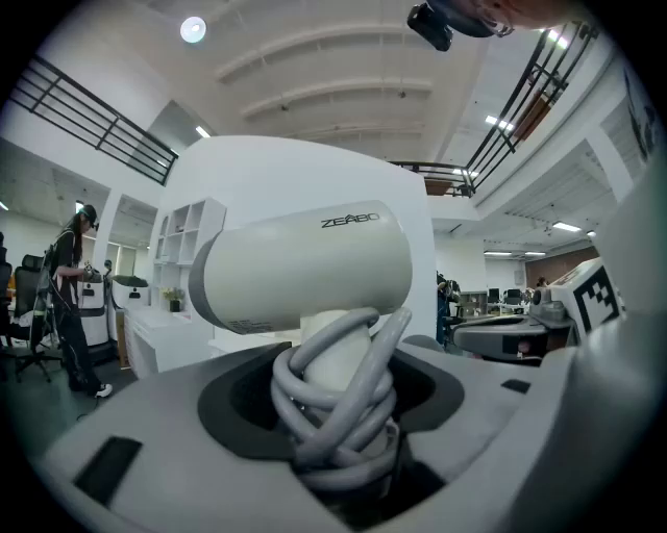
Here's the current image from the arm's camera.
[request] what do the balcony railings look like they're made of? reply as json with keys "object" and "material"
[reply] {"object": "balcony railings", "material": "metal"}
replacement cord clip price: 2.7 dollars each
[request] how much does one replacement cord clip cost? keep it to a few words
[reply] 2.7 dollars
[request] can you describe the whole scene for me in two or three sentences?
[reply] a white hair dryer with its grey cord wound around the handle is right up close, in front of a curved white wall. behind it is a big bright indoor space with a high ceiling, dark balcony railings and white shelves. a person in dark clothes and a cap is standing on the left, and there's a white block with a black and white marker on the right.
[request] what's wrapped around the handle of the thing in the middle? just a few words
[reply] a thick grey cord
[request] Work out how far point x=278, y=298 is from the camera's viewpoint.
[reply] 87 mm.
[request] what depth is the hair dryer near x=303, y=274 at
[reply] 85 mm.
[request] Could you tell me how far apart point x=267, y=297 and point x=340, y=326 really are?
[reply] 45 mm.
